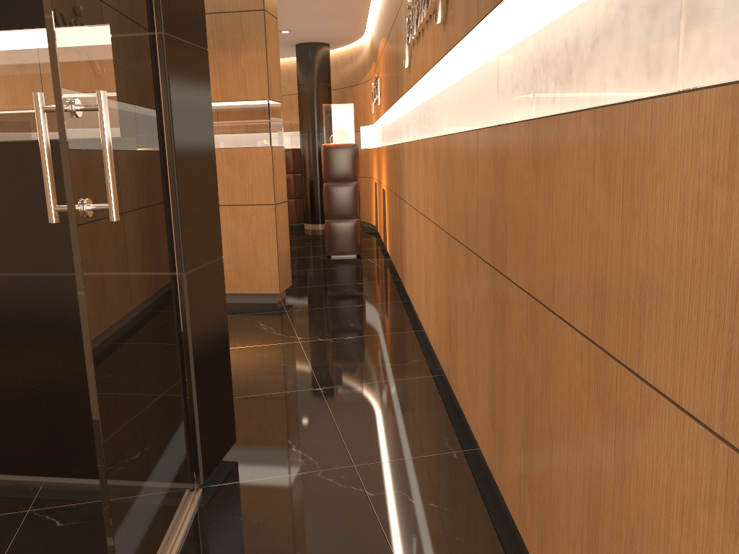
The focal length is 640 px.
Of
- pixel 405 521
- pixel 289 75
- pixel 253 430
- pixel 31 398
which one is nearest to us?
pixel 405 521

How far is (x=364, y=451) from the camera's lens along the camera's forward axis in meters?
2.99

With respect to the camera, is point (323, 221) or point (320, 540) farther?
point (323, 221)

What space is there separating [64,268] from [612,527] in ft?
7.04

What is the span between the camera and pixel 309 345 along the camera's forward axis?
4680 millimetres

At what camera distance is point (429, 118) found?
3.98m

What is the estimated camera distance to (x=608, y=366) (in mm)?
1358

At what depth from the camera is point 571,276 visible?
5.12 ft

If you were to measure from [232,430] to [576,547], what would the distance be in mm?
1781

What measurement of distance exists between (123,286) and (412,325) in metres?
3.46

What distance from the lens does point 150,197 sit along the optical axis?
2141 millimetres

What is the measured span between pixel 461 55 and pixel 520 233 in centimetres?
123

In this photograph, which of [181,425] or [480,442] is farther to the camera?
[480,442]

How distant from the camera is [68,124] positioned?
1521mm

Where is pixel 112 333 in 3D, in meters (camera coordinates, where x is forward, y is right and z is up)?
(1.76, -0.70, -0.16)

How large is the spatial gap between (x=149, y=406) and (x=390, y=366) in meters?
2.29

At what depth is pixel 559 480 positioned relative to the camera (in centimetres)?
170

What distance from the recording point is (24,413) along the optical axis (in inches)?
105

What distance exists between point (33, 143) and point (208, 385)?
116 centimetres

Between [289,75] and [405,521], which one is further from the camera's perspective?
[289,75]

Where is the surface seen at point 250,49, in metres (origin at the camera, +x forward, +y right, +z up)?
(5.57, -1.03, 1.98)

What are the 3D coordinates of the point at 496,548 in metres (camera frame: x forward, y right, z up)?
(2.23, 0.44, -0.95)

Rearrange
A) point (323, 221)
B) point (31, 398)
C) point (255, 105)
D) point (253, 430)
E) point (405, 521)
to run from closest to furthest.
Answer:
point (405, 521) < point (31, 398) < point (253, 430) < point (255, 105) < point (323, 221)
